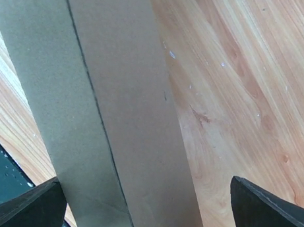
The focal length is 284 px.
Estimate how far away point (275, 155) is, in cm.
32.7
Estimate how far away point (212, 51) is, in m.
0.292
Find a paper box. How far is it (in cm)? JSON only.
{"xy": [117, 138], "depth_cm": 11.4}
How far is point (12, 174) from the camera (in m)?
0.325
